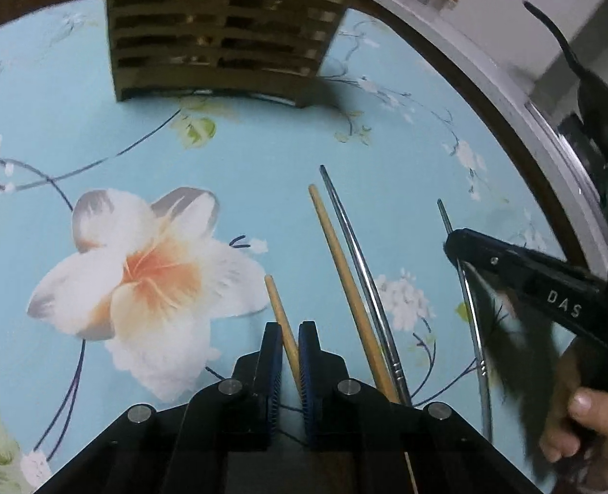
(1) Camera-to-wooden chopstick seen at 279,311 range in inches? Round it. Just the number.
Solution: 5
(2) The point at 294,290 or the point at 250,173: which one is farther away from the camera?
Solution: point at 250,173
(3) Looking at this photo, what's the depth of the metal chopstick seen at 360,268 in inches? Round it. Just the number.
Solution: 6
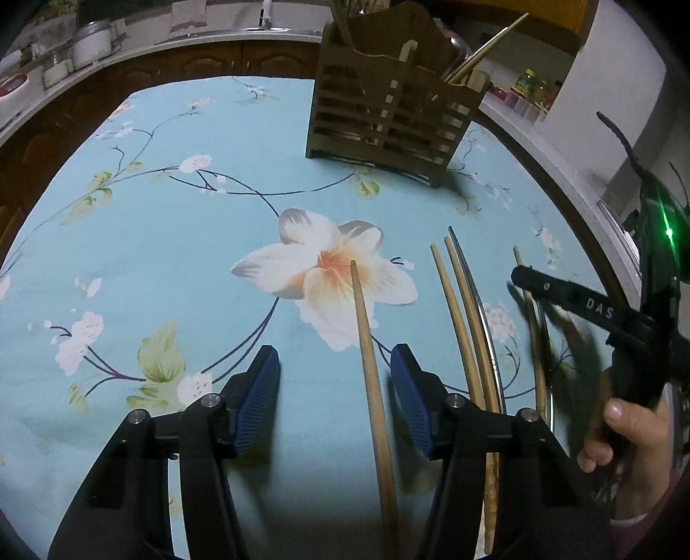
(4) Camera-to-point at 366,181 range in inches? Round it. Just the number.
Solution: 9
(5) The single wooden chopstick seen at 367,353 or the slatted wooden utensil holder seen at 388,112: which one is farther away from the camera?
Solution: slatted wooden utensil holder
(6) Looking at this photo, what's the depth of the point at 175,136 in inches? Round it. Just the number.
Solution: 9
